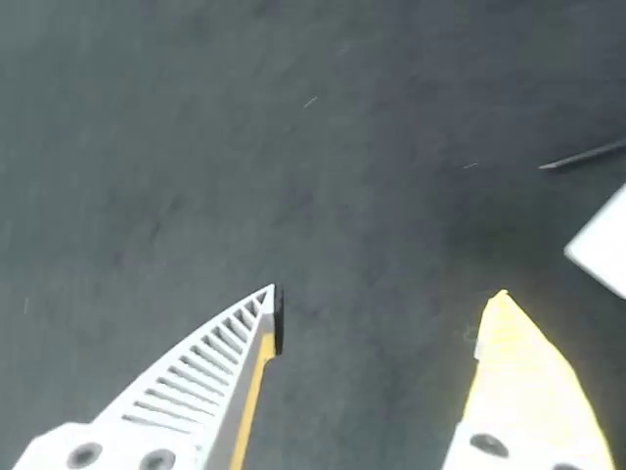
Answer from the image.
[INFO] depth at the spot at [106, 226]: 24 centimeters
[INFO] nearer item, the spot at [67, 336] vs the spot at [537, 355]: the spot at [537, 355]
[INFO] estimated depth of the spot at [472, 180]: 19 centimeters
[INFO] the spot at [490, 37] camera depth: 19 centimeters
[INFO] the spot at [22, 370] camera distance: 25 centimeters
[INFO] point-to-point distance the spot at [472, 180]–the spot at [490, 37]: 6 centimeters
